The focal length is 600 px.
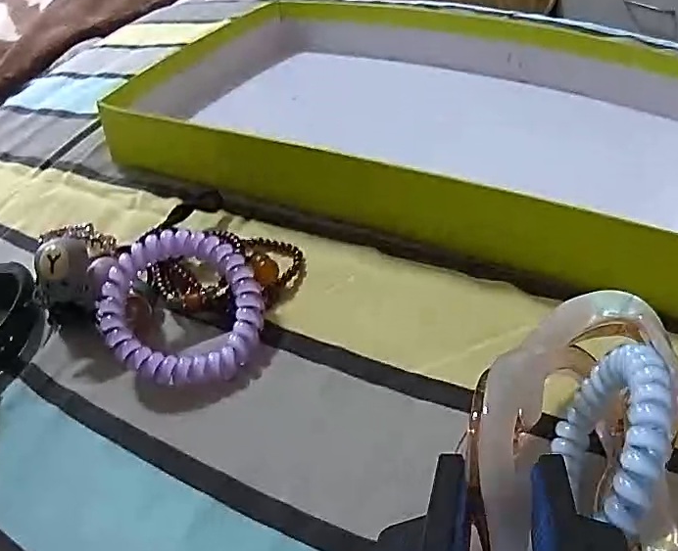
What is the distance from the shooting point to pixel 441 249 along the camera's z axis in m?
0.207

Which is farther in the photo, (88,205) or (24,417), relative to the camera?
(88,205)

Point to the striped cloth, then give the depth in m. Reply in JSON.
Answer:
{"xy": [323, 450], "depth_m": 0.158}

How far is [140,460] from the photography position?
16.4 centimetres

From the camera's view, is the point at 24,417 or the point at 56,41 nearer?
the point at 24,417

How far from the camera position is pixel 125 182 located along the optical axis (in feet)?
0.912

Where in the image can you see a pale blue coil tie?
(632, 440)

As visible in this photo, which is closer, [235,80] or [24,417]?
[24,417]

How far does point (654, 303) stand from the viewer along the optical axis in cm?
17.1

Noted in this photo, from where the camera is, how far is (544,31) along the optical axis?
0.280m

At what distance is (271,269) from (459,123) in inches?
4.76

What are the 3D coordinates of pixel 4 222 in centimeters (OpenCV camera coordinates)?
(-17.3, -2.9, 27.3)

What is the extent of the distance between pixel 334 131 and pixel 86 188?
126 millimetres

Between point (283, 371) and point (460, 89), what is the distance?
189 millimetres

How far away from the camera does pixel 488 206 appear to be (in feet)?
0.601

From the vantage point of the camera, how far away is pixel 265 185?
23.6cm

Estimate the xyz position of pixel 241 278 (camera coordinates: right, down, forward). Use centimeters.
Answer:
(-3.1, 0.1, 19.0)

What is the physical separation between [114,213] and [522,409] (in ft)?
0.676

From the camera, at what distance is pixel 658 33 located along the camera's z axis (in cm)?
86.6
